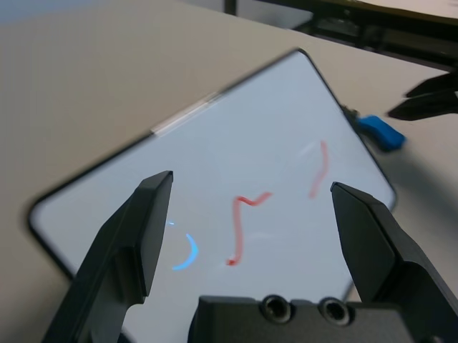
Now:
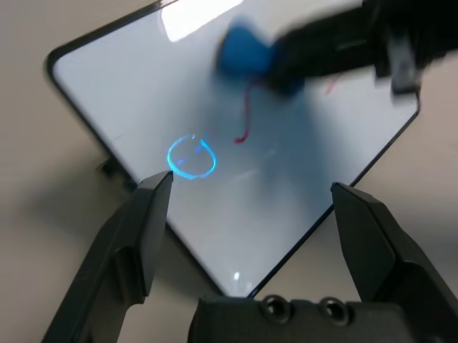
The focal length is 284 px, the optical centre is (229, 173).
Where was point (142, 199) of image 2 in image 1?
on the gripper
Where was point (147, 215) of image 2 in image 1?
on the gripper
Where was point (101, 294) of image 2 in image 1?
on the gripper
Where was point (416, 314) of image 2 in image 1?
on the gripper
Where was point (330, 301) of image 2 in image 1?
on the gripper
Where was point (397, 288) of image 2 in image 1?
on the gripper
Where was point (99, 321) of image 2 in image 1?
on the gripper
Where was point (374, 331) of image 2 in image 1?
on the gripper
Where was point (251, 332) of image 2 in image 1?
on the gripper
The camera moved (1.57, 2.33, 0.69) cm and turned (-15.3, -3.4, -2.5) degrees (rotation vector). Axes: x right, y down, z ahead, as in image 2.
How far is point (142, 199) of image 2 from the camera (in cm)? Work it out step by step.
In image 1: it moves with the camera, so can't triangulate
Depth ≈ 9.4 cm
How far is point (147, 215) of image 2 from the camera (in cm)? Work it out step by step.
In image 1: it moves with the camera, so can't triangulate
Depth ≈ 8.8 cm
